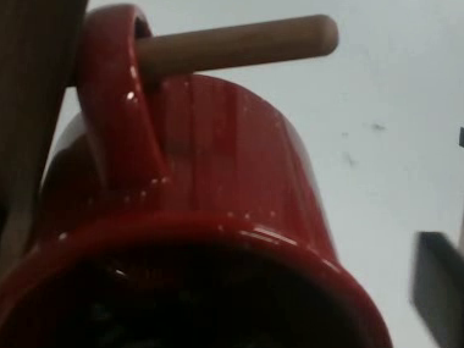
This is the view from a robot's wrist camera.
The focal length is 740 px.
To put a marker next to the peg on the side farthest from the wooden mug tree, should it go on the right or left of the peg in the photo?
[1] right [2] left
1
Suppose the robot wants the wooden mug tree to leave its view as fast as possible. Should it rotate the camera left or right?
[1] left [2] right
2
